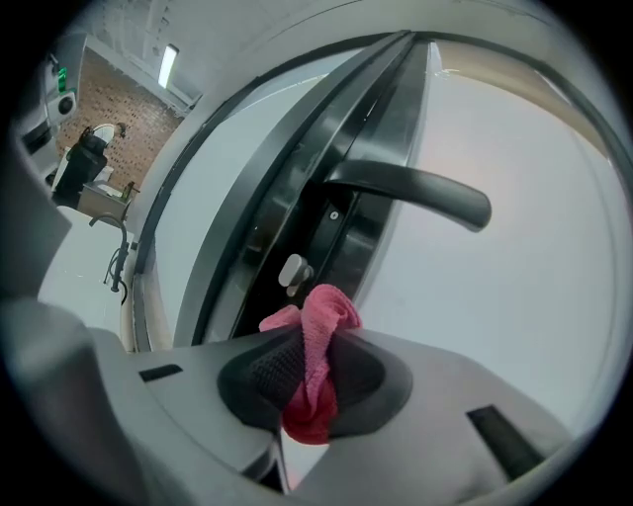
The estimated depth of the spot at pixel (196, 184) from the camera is 23.3 in.
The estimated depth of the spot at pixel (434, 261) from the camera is 5.3 in.
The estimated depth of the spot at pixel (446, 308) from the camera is 4.7 in.
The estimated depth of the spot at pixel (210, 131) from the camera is 39.6 in.
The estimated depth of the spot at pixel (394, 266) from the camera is 5.9 in.
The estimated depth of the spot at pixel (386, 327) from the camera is 5.4 in.
